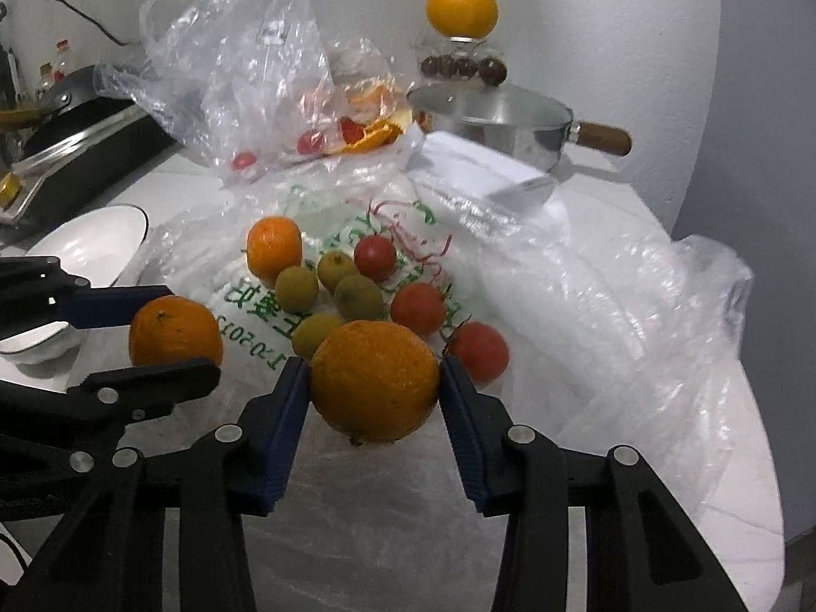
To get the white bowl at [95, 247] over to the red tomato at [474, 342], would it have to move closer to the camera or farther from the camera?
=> closer
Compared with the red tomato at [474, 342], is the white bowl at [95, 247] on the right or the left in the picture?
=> left
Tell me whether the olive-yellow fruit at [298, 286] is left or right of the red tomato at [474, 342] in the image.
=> left
